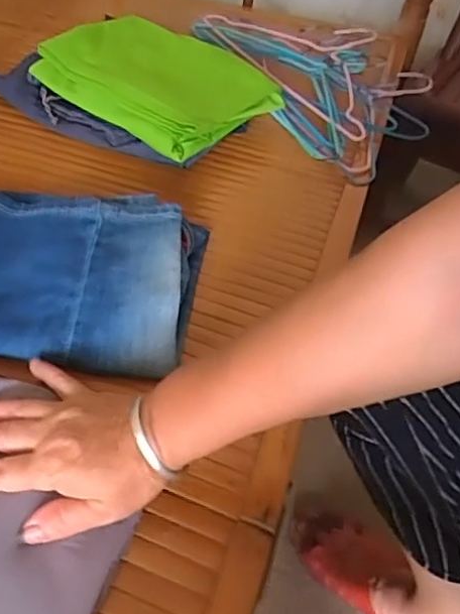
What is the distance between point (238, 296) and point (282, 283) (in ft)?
0.159

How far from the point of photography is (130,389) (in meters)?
0.487

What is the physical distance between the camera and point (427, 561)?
0.581 meters

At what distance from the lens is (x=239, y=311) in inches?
22.03

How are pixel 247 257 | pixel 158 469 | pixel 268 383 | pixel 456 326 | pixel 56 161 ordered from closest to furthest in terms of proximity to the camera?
1. pixel 456 326
2. pixel 268 383
3. pixel 158 469
4. pixel 247 257
5. pixel 56 161

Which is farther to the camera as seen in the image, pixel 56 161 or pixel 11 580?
pixel 56 161

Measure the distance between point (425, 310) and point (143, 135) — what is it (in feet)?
1.515

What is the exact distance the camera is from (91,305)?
49.5cm

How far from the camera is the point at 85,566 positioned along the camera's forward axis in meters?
0.378

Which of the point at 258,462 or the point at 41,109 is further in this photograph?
the point at 41,109

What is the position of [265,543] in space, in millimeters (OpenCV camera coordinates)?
(21, 153, 417)

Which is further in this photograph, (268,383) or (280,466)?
(280,466)

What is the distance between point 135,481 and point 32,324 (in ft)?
0.574

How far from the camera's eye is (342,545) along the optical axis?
2.407 ft

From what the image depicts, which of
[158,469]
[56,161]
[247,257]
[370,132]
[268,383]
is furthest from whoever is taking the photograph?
[370,132]

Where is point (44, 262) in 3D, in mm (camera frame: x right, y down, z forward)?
(-167, -40, 527)

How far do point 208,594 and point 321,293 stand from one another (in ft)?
0.668

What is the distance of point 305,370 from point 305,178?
442mm

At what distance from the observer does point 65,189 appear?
67.3 centimetres

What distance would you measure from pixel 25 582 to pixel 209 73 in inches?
24.33

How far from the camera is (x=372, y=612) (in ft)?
2.272

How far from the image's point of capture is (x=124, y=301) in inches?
19.79

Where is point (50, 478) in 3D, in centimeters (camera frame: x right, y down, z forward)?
(-11.3, 10.6, 37.9)
